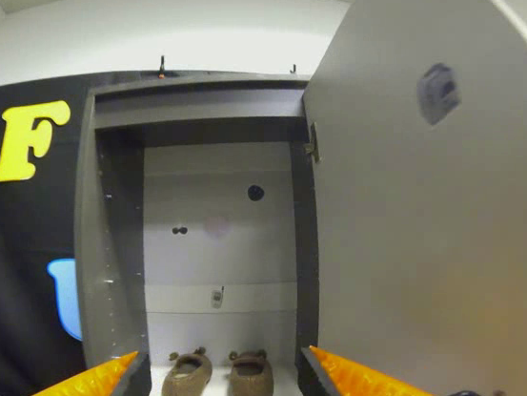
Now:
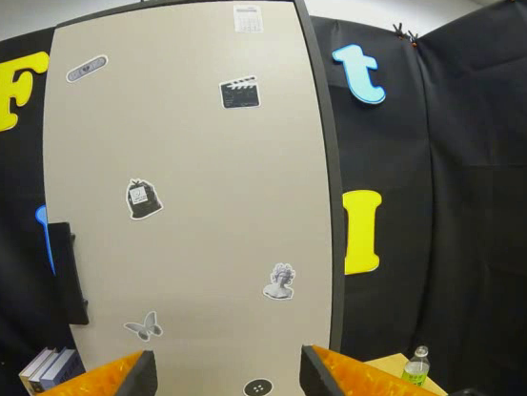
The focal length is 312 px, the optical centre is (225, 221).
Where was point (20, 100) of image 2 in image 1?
[38, 151]
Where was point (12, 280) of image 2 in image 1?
[18, 324]
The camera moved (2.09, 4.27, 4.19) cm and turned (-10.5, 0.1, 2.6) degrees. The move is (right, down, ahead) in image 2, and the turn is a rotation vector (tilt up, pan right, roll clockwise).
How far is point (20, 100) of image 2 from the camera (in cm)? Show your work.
Match in image 1: (38, 151)
Lens distortion: too large to triangulate
Depth by eye ≈ 75.5 cm
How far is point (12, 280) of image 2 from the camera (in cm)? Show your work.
Match in image 1: (18, 324)
Lens distortion: too large to triangulate
Depth by eye ≈ 78.2 cm
